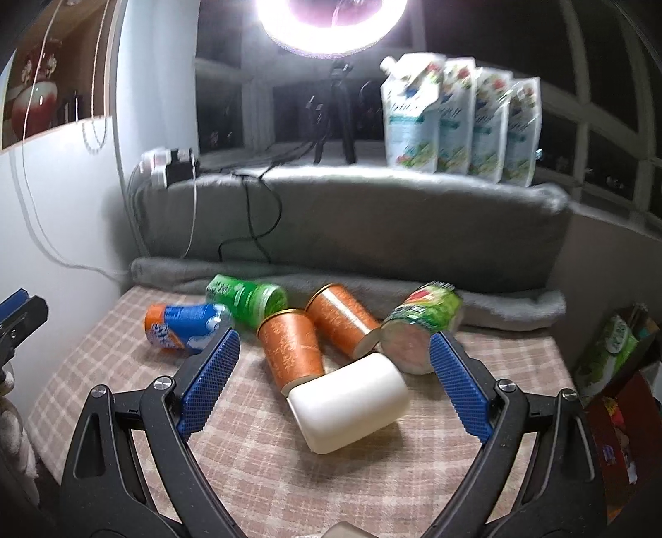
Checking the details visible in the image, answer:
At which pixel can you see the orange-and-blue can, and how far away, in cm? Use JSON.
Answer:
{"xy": [182, 327], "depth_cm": 27.4}

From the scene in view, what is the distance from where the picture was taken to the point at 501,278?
340 millimetres

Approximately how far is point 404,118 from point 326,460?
488 millimetres

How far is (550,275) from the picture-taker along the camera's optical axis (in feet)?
1.03

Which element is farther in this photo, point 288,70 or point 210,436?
point 288,70

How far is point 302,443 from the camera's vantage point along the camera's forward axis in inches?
8.03

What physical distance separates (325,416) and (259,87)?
3.892 ft

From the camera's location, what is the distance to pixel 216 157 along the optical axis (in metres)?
0.79

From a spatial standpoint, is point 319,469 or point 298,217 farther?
point 298,217

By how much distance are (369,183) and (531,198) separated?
245 mm

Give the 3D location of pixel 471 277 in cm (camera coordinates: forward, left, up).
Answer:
(35.2, -21.4, -2.5)

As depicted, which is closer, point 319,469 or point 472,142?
point 319,469

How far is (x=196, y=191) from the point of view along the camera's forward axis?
0.38m

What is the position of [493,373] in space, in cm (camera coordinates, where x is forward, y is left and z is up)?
(25.5, -20.4, -14.2)

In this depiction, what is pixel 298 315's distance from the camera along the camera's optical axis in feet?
0.94

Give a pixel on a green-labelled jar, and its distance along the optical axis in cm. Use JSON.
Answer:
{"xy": [422, 331], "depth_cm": 24.0}

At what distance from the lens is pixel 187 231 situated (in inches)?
16.84

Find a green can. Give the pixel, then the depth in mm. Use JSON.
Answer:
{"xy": [246, 298], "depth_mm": 324}

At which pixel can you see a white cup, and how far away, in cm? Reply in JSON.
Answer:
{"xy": [352, 404], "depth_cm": 18.3}

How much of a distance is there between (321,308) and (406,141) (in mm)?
306

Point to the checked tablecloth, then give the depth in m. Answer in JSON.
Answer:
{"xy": [265, 468], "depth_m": 0.175}

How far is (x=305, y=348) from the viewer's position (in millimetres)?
253

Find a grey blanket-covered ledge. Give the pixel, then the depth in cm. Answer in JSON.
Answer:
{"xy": [352, 232], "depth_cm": 35.9}
